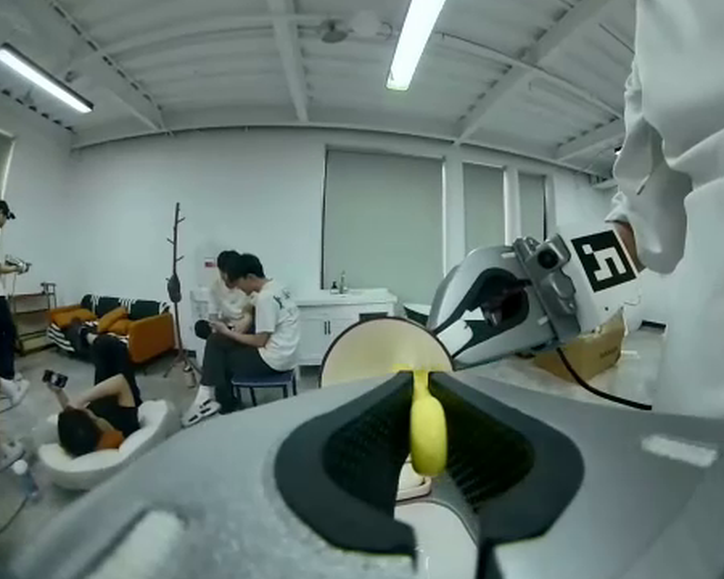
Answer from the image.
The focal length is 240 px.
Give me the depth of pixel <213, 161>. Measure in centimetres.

259.3 cm or so.

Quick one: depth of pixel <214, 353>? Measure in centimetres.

157.7 cm or so.

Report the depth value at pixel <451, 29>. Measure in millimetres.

Roughly 1122 mm.

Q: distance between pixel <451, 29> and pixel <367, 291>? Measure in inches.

It comes to 105.4 in.

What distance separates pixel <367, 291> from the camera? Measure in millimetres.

Estimated at 2858 mm.

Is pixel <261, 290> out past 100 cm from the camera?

yes

